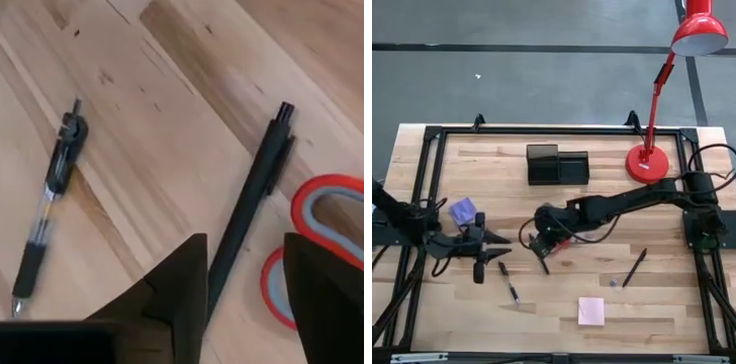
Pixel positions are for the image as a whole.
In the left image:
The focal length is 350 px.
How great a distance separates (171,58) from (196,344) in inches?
6.04

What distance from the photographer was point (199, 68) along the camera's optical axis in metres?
0.184

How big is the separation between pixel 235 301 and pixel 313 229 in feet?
0.185

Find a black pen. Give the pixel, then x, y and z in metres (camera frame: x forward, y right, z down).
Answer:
[258, 193], at (0.161, 0.036, 0.005)

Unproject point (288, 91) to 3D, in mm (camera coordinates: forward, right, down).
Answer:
(161, 50, -42)

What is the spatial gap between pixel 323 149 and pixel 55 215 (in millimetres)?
169

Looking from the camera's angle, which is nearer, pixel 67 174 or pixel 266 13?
pixel 266 13

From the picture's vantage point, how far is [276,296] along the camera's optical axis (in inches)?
6.23

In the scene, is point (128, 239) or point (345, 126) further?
point (128, 239)

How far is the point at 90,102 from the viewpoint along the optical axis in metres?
0.220

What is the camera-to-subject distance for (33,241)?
0.228 metres

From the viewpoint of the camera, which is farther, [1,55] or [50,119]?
[1,55]

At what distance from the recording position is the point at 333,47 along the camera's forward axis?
0.152 metres

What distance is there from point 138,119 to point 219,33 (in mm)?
64

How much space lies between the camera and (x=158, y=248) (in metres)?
0.194

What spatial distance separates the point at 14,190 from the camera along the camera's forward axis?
0.825ft

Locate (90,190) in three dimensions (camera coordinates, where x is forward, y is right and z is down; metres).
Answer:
(0.218, -0.054, 0.005)

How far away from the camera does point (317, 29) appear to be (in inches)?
6.11
